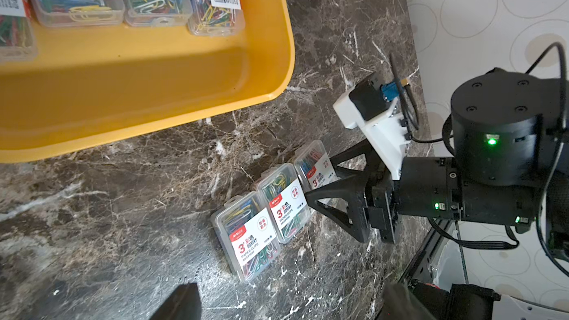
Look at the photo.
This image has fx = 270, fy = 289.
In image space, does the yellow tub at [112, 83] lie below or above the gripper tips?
Above
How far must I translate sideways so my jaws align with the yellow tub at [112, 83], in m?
Left: 0.136 metres
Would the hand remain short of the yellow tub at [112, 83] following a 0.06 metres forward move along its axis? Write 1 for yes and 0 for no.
1
